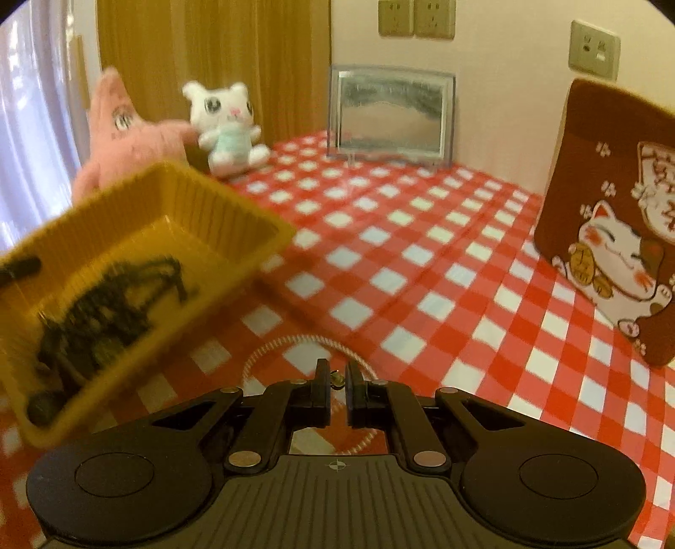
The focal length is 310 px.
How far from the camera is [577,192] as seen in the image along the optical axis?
0.808 feet

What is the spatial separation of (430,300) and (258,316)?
15.0 centimetres

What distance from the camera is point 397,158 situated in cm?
50.8

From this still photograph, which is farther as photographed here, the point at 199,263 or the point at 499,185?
the point at 499,185

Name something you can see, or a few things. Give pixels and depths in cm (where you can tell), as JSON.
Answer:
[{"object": "tray", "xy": [220, 194], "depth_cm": 28.2}, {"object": "dark beads", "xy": [114, 304], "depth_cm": 23.0}, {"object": "pearl necklace", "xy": [295, 338]}]

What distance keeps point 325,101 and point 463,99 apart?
0.337 m

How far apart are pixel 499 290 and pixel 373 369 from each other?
0.154 meters

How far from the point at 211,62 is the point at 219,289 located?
1.573 feet

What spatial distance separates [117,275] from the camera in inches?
10.07

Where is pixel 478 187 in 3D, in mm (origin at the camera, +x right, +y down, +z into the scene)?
(230, -168, 456)

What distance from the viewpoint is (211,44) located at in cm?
39.9

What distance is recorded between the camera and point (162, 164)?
0.984ft

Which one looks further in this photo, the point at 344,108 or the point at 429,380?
the point at 344,108

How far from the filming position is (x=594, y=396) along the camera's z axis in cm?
18.1

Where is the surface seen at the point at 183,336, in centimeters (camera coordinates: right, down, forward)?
(-13.1, 3.8, 24.5)

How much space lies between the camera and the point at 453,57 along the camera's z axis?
16.64 inches

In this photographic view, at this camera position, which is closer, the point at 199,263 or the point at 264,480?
the point at 264,480

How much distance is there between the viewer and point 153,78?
0.364 metres
